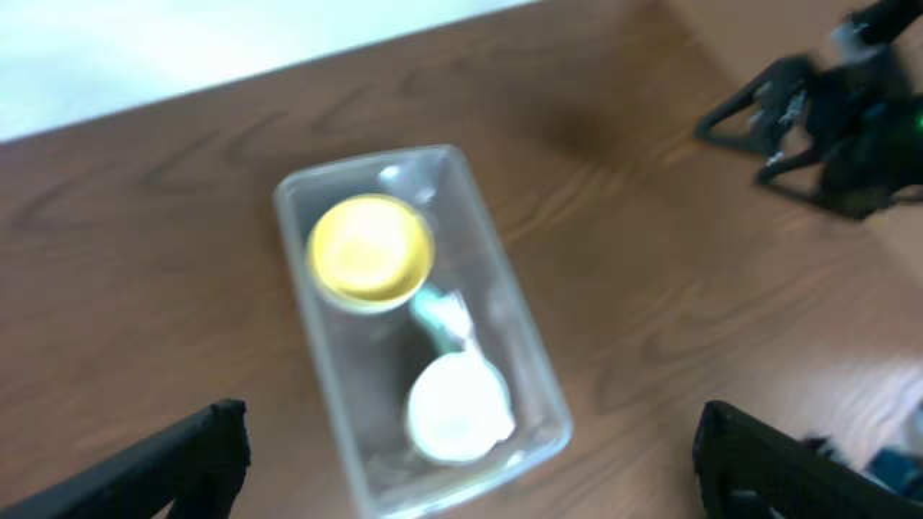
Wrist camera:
Q: Gripper needs to go left or right to reach the container at [521, 330]?
A: right
Q: What direction, left or right, puts the gripper in line with the yellow bowl at [372, 248]?
A: left
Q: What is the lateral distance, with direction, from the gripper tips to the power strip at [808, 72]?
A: I can't tell, because I don't see any power strip.
